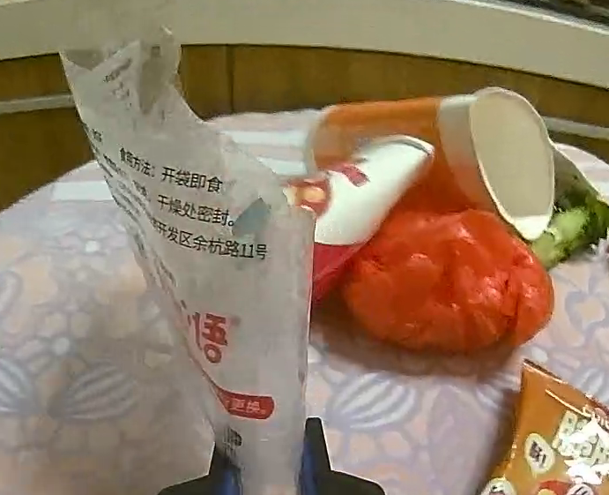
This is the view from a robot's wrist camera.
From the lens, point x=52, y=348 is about 19.8 cm away.
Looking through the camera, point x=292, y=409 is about 9.4 cm away.
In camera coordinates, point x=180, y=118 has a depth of 8.6 cm.
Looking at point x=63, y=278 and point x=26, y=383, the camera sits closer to point x=26, y=383.
